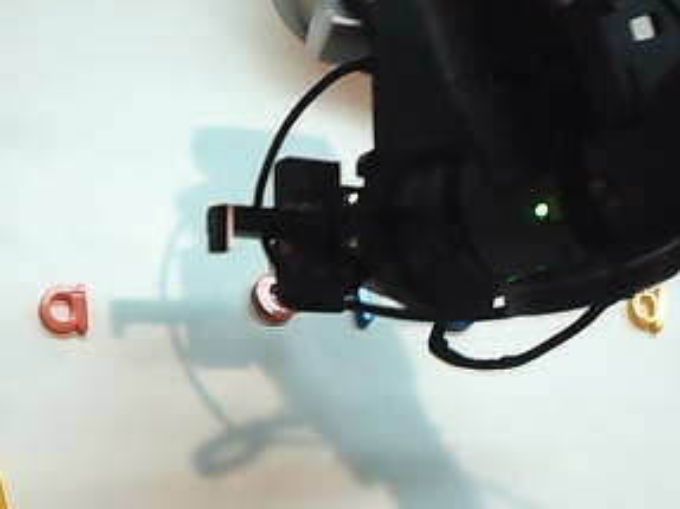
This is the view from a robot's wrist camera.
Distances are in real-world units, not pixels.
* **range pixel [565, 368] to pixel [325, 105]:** 20 cm
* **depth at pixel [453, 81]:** 32 cm
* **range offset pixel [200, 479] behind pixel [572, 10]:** 18 cm
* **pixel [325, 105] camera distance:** 61 cm
